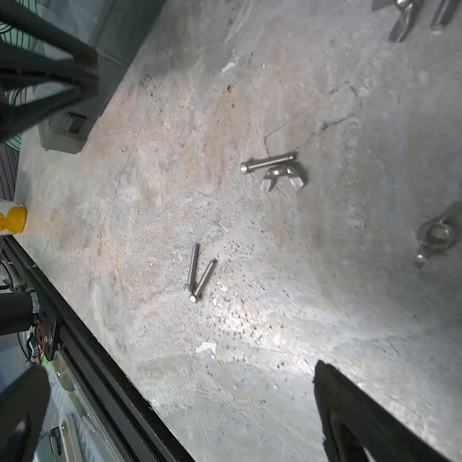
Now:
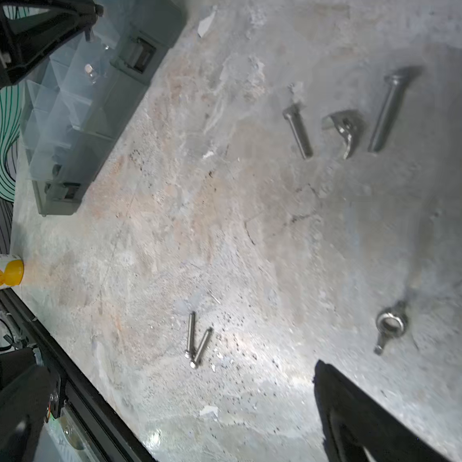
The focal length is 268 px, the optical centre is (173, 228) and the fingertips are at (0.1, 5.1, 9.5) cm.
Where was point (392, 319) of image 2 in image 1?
[438, 230]
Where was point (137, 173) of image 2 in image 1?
[147, 100]
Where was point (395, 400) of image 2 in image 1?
[431, 325]
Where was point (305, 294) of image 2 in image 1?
[329, 211]
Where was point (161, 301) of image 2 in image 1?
[163, 236]
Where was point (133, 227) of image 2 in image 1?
[139, 160]
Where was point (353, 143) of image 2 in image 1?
[410, 22]
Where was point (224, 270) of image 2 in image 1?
[236, 195]
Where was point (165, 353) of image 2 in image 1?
[164, 290]
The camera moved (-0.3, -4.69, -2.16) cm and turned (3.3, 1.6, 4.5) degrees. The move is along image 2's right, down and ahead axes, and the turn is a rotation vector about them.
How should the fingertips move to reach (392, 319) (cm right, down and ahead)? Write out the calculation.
In image 1: (438, 230)
Lens distortion: small
With the camera's turn undone = (438, 230) rotated by (-3.3, -1.6, -4.5) degrees = (424, 225)
Shift in y = 225 − 319 = -94 px
Pixels from centre = 225 − 228 = -3 px
Depth = (focal length × move down − pixels from centre × move ahead) ÷ shift = (268 × (-4.69) − (-3) × (-2.16)) ÷ (-94) = (-1256.92 − 6.48) ÷ (-94) = -1263.4 ÷ (-94) = 13.4 cm
Right of the camera ≈ 10.9 cm
Down from the camera ≈ 4.3 cm
Offset = (right, down, depth) − fingertips = (10.9, 4.3, 13.4) − (0.1, 5.1, 9.5) = (10.8, -0.8, 3.9) cm
Would closing now pinch that exact spot? no
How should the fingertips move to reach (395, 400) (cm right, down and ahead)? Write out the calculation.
In image 1: (431, 325)
Lens distortion: small
With the camera's turn undone = (431, 325) rotated by (-3.3, -1.6, -4.5) degrees = (429, 320)
Shift in y = 320 − 400 = -80 px
Pixels from centre = 320 − 228 = 92 px
Depth = (focal length × move down − pixels from centre × move ahead) ÷ shift = (268 × (-4.69) − 92 × (-2.16)) ÷ (-80) = (-1256.92 − (-198.72)) ÷ (-80) = -1058.2 ÷ (-80) = 13.2 cm
Right of the camera ≈ 11.0 cm
Down from the camera ≈ 8.0 cm
Offset = (right, down, depth) − fingertips = (11.0, 8.0, 13.2) − (0.1, 5.1, 9.5) = (10.9, 2.9, 3.7) cm
Would closing now pinch that exact spot? no
